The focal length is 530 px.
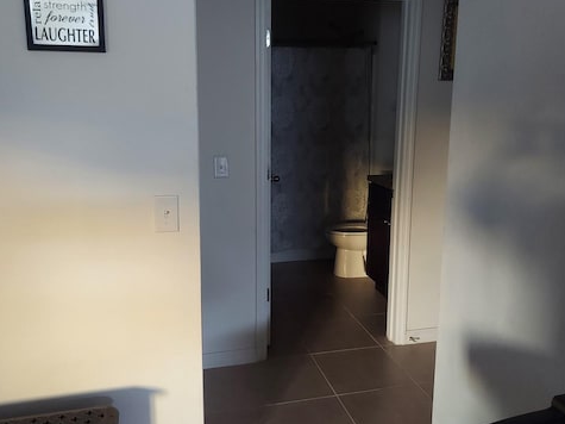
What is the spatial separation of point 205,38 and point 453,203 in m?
1.45

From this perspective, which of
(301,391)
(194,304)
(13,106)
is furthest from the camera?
(301,391)

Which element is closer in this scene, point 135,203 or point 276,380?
point 135,203

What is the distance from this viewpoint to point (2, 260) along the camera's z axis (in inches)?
60.2

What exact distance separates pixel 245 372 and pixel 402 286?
3.43ft

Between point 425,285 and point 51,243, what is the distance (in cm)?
229

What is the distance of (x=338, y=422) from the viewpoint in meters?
2.47

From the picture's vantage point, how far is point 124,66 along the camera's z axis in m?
1.50

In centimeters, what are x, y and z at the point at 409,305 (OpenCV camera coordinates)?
(77, 56, 322)

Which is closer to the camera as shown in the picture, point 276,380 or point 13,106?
point 13,106

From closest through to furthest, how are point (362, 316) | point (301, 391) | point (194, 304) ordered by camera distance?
1. point (194, 304)
2. point (301, 391)
3. point (362, 316)

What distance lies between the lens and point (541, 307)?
1.53m

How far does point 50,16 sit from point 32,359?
3.31 feet

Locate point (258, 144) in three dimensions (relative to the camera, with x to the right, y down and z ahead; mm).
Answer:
(-125, -353, 2742)

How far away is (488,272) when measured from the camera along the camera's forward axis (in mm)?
1768

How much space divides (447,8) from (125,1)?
2.01 m

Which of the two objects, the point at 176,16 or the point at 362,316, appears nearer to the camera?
the point at 176,16

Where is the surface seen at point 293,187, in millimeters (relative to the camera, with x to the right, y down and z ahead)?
(94, -218, 4648)

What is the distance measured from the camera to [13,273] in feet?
5.07

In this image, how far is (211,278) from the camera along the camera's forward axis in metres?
2.84

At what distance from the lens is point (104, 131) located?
5.00 feet

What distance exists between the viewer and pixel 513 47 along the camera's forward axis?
159cm

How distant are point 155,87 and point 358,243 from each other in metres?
2.86
